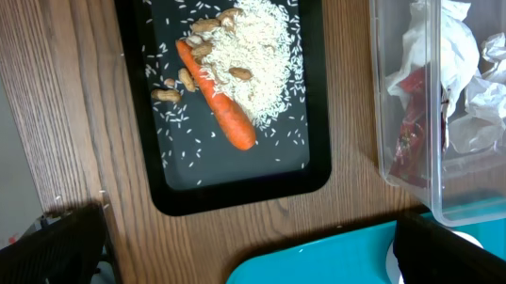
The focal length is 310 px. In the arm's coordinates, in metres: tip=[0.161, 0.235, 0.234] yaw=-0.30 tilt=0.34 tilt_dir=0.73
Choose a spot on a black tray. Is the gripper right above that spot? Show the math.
Black tray: at (234, 177)
Where the gripper would land: (209, 111)
Gap right in the image ≈ 0.028 m
Gap up in the image ≈ -0.076 m
Image right, in the arm's axes = (cos(yaw), sin(yaw)) = (cos(-0.30), sin(-0.30)) = (0.955, -0.296)
Image up, in the arm's axes = (-sin(yaw), cos(yaw)) = (0.296, 0.955)
Move = gap right · image right + gap up · image up = 0.028 · (0.955, -0.296) + (-0.076) · (0.296, 0.955) = (0.004, -0.081) m
Target = tip + move = (0.161, 0.235) + (0.004, -0.081) = (0.165, 0.154) m
Length of the move = √(0.004² + (-0.081)²) = 0.081 m
Lined up (within 0.02 m)? 0.081 ≥ 0.02, so no
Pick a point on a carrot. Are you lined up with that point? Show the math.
Carrot: at (236, 125)
Where the gripper would land: (209, 111)
Gap right in the image ≈ 0.026 m
Gap up in the image ≈ -0.012 m
Image right, in the arm's axes = (cos(yaw), sin(yaw)) = (cos(-0.30), sin(-0.30)) = (0.955, -0.296)
Image up, in the arm's axes = (-sin(yaw), cos(yaw)) = (0.296, 0.955)
Move = gap right · image right + gap up · image up = 0.026 · (0.955, -0.296) + (-0.012) · (0.296, 0.955) = (0.021, -0.019) m
Target = tip + move = (0.161, 0.235) + (0.021, -0.019) = (0.182, 0.216) m
Length of the move = √(0.021² + (-0.019)²) = 0.028 m
Lined up (within 0.02 m)? 0.028 ≥ 0.02, so no
